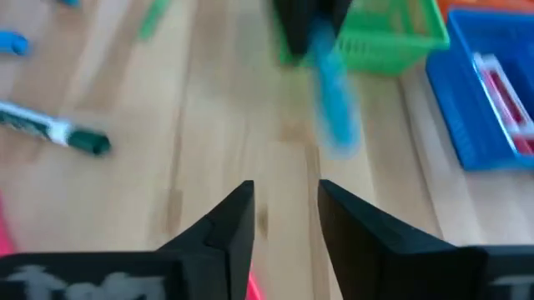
The horizontal and vertical correction to target the green marker at (47,127) is 17.0 centimeters to the left and 0.0 centimeters up.
The forward offset of the green marker at (47,127) from the gripper's fingertips along the tool axis is 9.3 centimeters.
